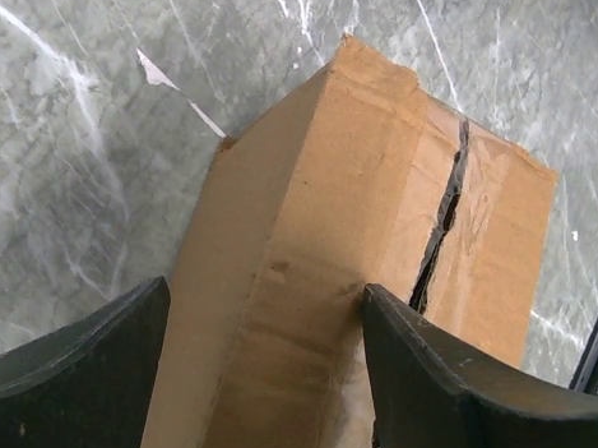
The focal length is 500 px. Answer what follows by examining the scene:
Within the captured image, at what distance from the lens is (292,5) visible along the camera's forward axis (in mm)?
318

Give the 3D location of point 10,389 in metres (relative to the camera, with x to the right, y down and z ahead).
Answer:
(-0.040, 0.023, 0.068)

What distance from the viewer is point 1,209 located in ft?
0.755

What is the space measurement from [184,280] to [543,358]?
33.5 cm

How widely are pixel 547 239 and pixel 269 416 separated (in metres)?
0.371

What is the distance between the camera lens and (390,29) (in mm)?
358

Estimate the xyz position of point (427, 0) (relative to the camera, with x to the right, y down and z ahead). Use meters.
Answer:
(0.096, -0.167, 0.378)

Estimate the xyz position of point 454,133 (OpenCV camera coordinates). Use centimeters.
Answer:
(5.6, -3.2, 18.2)

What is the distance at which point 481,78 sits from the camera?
40.3 cm

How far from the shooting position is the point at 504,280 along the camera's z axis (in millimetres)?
192

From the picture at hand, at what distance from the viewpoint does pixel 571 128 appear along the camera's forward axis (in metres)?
0.461

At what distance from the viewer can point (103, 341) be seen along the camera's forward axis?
9.7 cm

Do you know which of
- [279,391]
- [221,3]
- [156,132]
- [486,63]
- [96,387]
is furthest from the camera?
[486,63]

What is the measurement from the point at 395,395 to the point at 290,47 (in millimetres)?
258

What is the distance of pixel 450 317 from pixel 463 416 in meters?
0.116

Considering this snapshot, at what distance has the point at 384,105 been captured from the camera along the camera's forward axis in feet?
0.547

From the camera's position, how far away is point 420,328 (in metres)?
0.106

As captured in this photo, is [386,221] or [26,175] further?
[26,175]

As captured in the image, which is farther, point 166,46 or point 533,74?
point 533,74

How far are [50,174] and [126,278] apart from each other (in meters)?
0.064

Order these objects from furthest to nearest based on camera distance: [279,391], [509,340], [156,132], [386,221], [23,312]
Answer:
1. [156,132]
2. [23,312]
3. [509,340]
4. [386,221]
5. [279,391]

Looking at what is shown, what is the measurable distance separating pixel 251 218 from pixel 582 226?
398 millimetres

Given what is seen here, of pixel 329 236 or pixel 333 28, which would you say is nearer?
pixel 329 236
